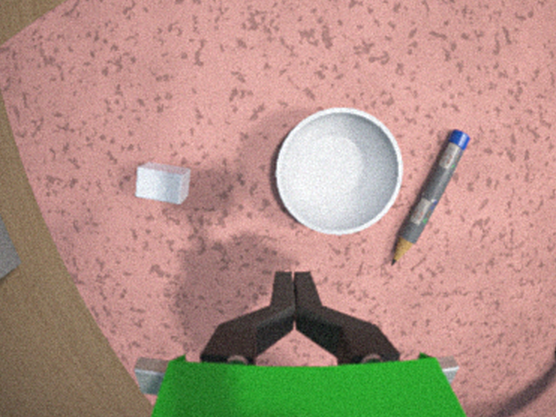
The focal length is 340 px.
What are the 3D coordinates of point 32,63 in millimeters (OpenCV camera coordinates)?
(-230, -132, 242)

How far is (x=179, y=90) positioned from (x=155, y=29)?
0.188 feet

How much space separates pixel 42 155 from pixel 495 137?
0.422m

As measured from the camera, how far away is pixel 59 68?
24.5 cm

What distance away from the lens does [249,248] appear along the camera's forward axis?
0.293 m

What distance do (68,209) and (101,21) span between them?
17.3 centimetres

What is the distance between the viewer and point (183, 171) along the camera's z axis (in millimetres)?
257

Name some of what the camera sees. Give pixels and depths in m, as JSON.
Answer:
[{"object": "bowl", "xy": [339, 171], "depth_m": 0.271}, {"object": "block", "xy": [162, 182], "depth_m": 0.248}, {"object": "marker", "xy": [432, 192], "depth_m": 0.264}]

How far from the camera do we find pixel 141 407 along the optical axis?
4.241ft

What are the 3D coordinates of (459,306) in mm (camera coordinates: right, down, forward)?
(190, 105, 316)

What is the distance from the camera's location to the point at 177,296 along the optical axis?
1.008 ft

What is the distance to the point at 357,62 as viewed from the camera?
0.820 feet

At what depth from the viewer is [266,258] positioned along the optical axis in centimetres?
29.6

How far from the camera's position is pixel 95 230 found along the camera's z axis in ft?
0.945
